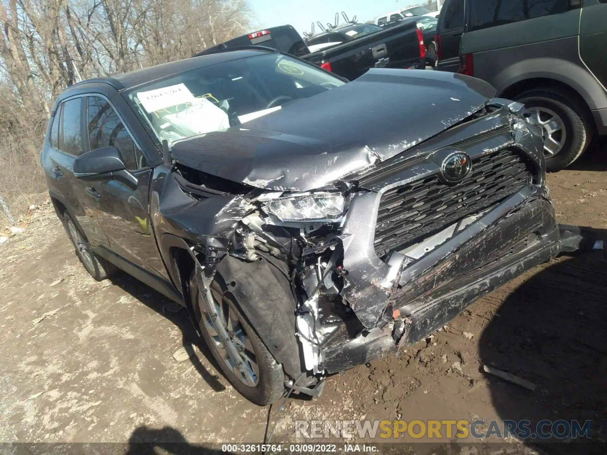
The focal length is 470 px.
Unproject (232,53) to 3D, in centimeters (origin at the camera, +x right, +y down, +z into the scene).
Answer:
(-61, -149, 399)

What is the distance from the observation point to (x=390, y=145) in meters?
2.22

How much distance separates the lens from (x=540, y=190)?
259 cm

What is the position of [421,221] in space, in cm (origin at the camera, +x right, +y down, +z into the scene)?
(56, -3, 224)

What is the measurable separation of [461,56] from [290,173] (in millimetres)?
3839

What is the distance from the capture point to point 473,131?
2420mm

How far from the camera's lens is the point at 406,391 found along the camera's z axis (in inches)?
99.7

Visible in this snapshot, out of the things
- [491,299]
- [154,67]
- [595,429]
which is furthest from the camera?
[154,67]

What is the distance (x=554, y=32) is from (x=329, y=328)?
3.75 metres

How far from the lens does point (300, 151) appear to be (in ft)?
7.34

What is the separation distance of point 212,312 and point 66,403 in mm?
1667

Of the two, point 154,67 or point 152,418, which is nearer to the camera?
point 152,418

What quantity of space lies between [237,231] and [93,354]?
2.37 meters

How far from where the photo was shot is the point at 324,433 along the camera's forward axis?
2.45 metres

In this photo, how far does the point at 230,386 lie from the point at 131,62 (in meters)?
17.4

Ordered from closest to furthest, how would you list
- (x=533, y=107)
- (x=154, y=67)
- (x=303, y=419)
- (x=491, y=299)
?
(x=303, y=419)
(x=491, y=299)
(x=154, y=67)
(x=533, y=107)

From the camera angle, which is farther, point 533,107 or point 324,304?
point 533,107

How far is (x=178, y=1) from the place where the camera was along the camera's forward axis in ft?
66.7

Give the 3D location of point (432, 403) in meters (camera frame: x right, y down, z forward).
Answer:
(0.67, 0.91, 2.42)

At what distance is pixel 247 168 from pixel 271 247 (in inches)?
15.3

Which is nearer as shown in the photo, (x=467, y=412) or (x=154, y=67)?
(x=467, y=412)

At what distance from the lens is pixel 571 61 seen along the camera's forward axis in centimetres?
421

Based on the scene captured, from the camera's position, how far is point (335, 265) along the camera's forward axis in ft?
6.72
